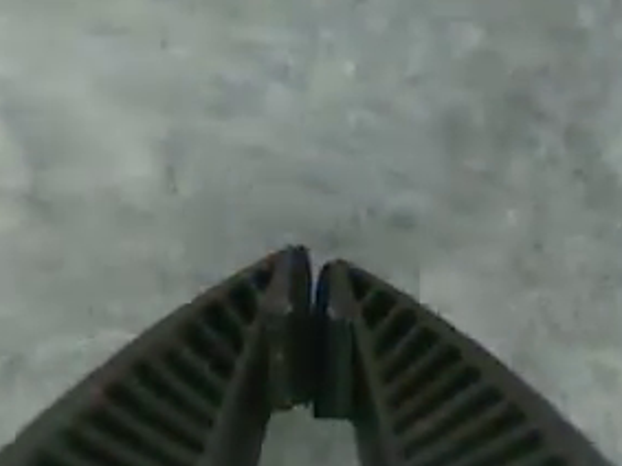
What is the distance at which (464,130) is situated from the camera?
0.14 m

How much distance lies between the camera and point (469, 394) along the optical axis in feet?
0.33

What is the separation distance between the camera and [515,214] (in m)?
0.14

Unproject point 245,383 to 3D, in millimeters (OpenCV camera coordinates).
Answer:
(-7, 15, 107)

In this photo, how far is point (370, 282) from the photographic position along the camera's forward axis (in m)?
0.12

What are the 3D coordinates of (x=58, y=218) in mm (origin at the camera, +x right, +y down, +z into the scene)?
(-33, -2, 132)

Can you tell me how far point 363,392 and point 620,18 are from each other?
0.07 m

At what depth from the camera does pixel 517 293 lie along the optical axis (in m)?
0.14

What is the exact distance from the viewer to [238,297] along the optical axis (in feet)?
0.39

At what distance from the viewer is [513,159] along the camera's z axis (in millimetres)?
142

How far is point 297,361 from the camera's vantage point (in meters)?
0.12

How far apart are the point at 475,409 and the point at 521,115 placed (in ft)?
0.18

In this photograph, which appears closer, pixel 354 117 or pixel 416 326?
pixel 416 326

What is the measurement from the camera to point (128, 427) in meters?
0.10

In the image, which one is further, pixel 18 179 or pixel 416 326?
pixel 18 179

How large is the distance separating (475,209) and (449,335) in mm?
36

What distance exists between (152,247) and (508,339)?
5.1 cm

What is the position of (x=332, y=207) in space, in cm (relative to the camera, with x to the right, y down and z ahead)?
(0.3, -0.3, 13.8)

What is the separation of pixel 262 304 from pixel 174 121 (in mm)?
33
